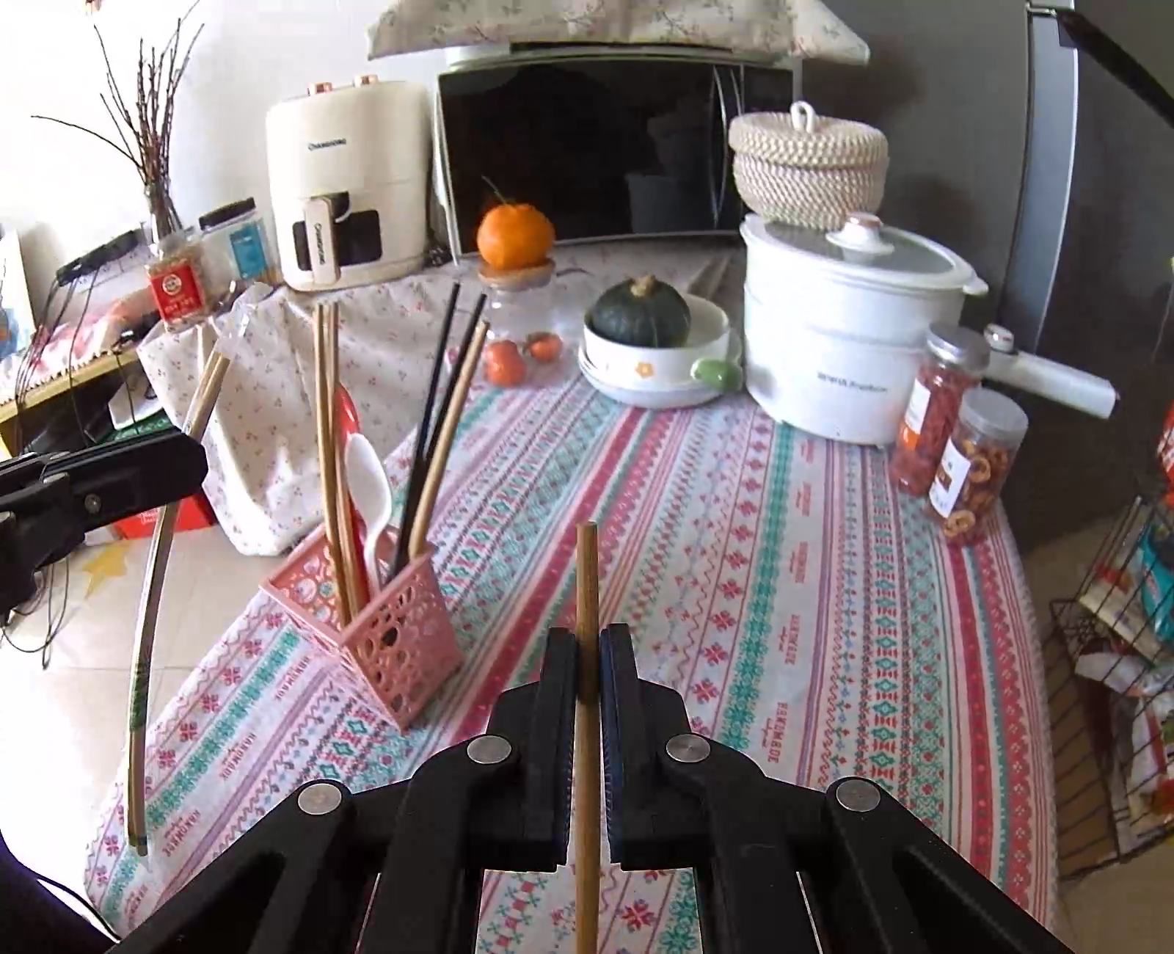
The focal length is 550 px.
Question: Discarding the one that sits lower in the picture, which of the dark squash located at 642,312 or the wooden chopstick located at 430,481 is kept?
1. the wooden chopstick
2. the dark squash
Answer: 2. the dark squash

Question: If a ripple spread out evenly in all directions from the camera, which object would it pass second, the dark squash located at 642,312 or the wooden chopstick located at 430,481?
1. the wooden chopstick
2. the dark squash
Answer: 2. the dark squash

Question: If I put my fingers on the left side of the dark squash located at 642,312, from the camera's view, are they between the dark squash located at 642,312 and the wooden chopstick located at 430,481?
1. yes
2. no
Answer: 1. yes

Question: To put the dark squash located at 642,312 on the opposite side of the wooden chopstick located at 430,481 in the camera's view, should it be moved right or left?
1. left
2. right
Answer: 1. left

